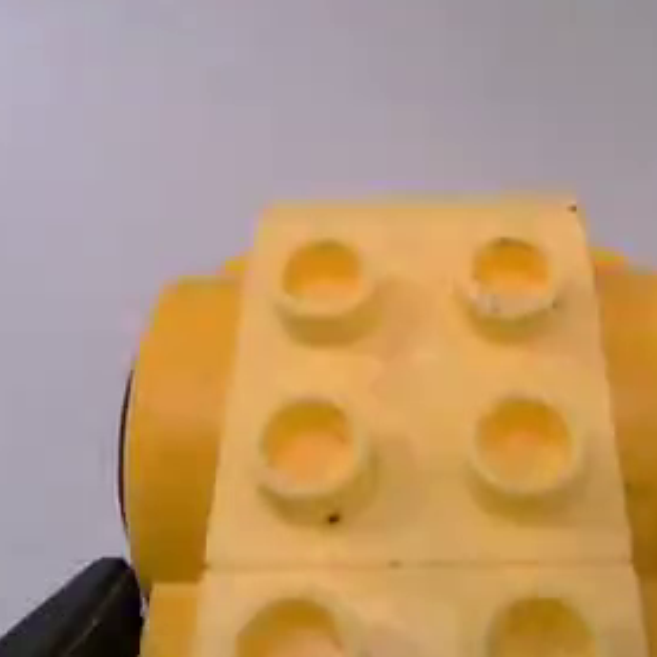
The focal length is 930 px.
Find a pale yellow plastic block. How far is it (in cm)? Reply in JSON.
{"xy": [416, 416], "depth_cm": 7.3}
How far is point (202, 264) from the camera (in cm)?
13.9
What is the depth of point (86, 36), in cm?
17.4
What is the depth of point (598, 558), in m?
0.067
